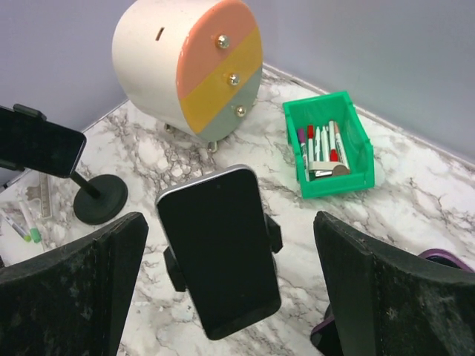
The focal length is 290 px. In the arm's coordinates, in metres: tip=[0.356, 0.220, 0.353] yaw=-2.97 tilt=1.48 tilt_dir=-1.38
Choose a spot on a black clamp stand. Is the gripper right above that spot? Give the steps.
Black clamp stand: at (175, 274)
Spot straight below the gripper: (250, 273)
Error right in the image: about -0.049 m
Error up in the image: about -0.008 m
Image right, in the arm's axes = (cos(yaw), sin(yaw)) = (cos(-2.97), sin(-2.97)) = (-0.985, -0.171)
Image up, in the arm's axes = (-sin(yaw), cos(yaw)) = (0.171, -0.985)
Move = error right * image right + error up * image up = -0.049 * (-0.985, -0.171) + (-0.008) * (0.171, -0.985) = (0.047, 0.016) m
Goal = tip + move = (0.356, 0.220) + (0.047, 0.016) = (0.403, 0.236) m
Length of the move = sqrt(0.047^2 + 0.016^2) = 0.050 m
Lined up (within 0.02 m)? 0.050 >= 0.02, so no
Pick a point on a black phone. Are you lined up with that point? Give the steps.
Black phone: at (35, 144)
Spot straight below the gripper: (250, 273)
Error right in the image: about -0.296 m
Error up in the image: about 0.199 m
Image right, in the arm's axes = (cos(yaw), sin(yaw)) = (cos(-2.97), sin(-2.97)) = (-0.985, -0.171)
Image up, in the arm's axes = (-sin(yaw), cos(yaw)) = (0.171, -0.985)
Move = error right * image right + error up * image up = -0.296 * (-0.985, -0.171) + 0.199 * (0.171, -0.985) = (0.326, -0.145) m
Goal = tip + move = (0.356, 0.220) + (0.326, -0.145) = (0.682, 0.075) m
Length of the move = sqrt(0.326^2 + (-0.145)^2) = 0.357 m
Lined up (within 0.02 m)? 0.357 >= 0.02, so no
